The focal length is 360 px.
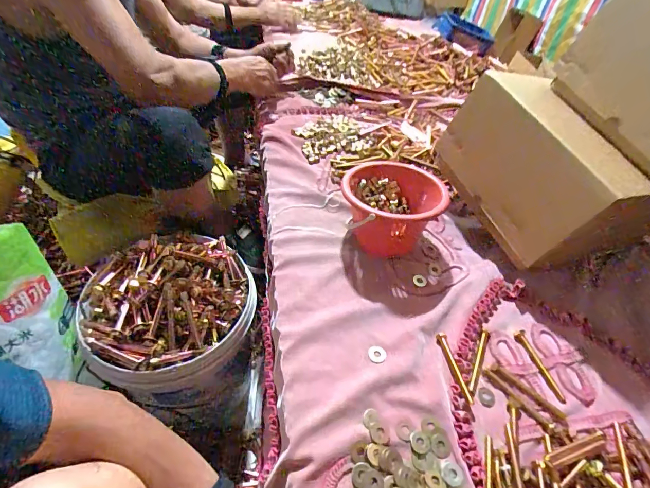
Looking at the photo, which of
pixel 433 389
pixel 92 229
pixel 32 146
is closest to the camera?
pixel 433 389

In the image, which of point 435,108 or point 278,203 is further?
point 435,108

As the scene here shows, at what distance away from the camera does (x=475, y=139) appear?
2.408 feet

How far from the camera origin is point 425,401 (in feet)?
1.56

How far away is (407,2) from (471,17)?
0.33 meters

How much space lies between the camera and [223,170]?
928 millimetres

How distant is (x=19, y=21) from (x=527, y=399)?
98.3 cm

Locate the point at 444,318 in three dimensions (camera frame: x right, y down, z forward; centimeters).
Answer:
(18.6, 11.6, 56.3)

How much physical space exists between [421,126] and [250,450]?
2.938 ft

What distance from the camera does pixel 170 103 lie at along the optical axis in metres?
0.70

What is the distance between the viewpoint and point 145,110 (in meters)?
0.68

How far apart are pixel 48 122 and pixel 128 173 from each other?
17.3cm

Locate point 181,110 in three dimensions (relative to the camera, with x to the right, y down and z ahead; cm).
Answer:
(-27.2, -25.3, 68.5)

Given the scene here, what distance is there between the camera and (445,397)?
48.1 centimetres

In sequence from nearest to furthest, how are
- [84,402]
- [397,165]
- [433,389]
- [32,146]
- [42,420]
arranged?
[42,420], [84,402], [433,389], [397,165], [32,146]

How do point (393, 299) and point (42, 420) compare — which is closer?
point (42, 420)

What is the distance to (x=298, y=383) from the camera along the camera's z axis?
1.595 feet

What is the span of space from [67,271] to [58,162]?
268 millimetres

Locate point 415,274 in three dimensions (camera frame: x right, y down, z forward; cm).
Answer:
(15.9, 5.3, 63.6)

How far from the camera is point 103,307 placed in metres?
0.62

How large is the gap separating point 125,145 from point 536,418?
0.88m

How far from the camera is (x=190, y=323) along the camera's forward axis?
0.62 meters

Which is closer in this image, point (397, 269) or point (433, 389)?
point (433, 389)
